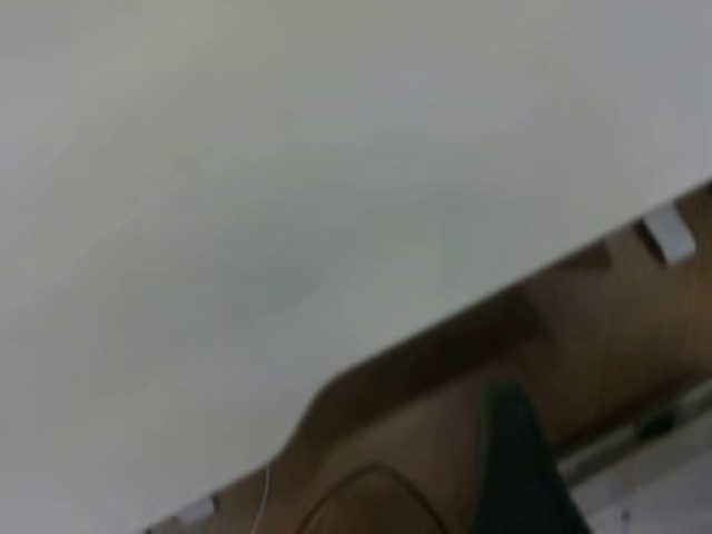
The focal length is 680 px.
depth of the spot at (x=141, y=58)
Options: 18 cm | 35 cm
35 cm

How long would a straight line from the spot at (x=514, y=498) to the spot at (x=141, y=58) be?
Options: 33 cm | 18 cm | 61 cm | 112 cm
33 cm

The spot at (x=514, y=498) nearer to the lens than the spot at (x=491, y=422)?
Options: No | Yes
Yes

Can you tell how far the spot at (x=415, y=33) is from the camera?
Options: 63 cm | 37 cm
37 cm

Between the spot at (x=253, y=512) and the spot at (x=88, y=433), which is further from where the shot was taken?
Options: the spot at (x=253, y=512) | the spot at (x=88, y=433)
the spot at (x=253, y=512)

At what distance from the camera does the spot at (x=119, y=336) appear?
Options: 35 cm | 18 cm
35 cm

Can you estimate how far the spot at (x=491, y=422) is from the spot at (x=119, y=336)?
Options: 28 cm | 14 cm | 7 cm
28 cm

